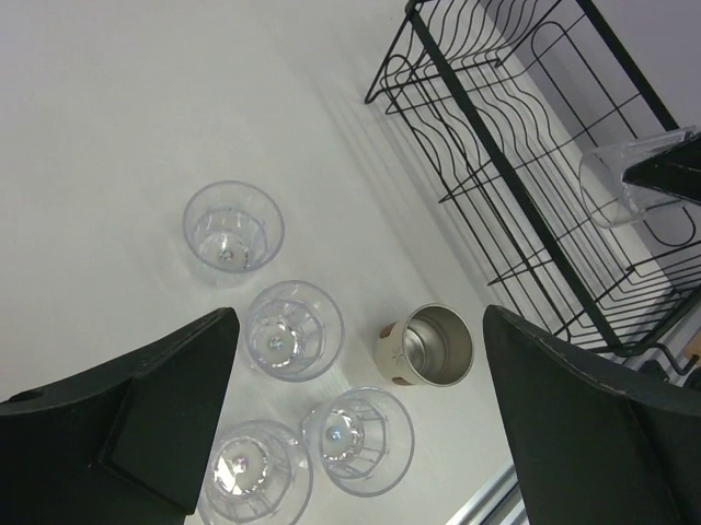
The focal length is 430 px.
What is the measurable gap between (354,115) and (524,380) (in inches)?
19.41

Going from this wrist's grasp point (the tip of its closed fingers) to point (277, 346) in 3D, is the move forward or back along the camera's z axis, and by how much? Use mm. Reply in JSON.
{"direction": "forward", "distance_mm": 272}

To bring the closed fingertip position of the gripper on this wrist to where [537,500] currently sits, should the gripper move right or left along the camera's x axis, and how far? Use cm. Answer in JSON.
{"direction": "right", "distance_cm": 4.4}

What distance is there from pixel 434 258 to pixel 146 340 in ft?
1.08

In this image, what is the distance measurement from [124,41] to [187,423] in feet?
1.66

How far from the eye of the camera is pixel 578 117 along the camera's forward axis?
67.8 cm

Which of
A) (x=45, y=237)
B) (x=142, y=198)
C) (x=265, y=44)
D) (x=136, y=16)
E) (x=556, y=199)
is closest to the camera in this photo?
(x=45, y=237)

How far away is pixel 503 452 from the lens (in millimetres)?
482

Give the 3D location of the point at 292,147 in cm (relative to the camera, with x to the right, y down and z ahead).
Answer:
(-7.4, -13.6, 50.2)

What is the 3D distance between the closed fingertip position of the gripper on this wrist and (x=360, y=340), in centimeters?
31.7

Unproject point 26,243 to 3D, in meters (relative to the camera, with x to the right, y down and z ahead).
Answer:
(-0.291, -0.018, 0.374)

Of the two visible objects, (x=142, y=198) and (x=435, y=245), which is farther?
(x=435, y=245)

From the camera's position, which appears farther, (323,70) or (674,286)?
(674,286)

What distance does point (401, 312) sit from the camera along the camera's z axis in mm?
489

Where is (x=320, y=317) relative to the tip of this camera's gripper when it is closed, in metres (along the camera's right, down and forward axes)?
(-0.037, 0.037, 0.289)

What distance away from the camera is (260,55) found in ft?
1.72

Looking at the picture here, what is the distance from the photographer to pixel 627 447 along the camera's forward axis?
0.07 metres

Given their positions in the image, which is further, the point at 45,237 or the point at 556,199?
the point at 556,199

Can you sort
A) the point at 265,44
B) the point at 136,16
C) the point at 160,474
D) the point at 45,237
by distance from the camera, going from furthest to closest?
the point at 265,44 → the point at 136,16 → the point at 45,237 → the point at 160,474

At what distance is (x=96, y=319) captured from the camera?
1.232ft

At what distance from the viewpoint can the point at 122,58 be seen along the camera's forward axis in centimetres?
45.9

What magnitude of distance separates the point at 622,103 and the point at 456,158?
10.54 inches

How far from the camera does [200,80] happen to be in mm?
485

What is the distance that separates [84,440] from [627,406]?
0.289 ft

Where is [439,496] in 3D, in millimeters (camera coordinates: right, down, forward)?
(87, 242, 440)

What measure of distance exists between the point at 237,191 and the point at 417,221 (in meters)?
0.24

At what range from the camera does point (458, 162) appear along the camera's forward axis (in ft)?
1.94
